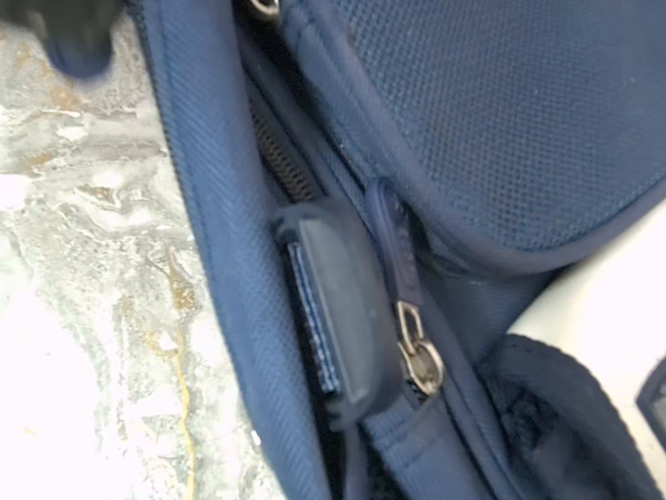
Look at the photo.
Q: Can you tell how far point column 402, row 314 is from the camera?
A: Roughly 9.2 cm.
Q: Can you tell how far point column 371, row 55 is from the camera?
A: Roughly 10.5 cm.
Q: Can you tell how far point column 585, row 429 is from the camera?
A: Roughly 8.9 cm.
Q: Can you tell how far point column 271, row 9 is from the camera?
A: Roughly 10.1 cm.
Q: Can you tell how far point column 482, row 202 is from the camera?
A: Roughly 10.5 cm.
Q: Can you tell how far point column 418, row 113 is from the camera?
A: Roughly 10.6 cm.
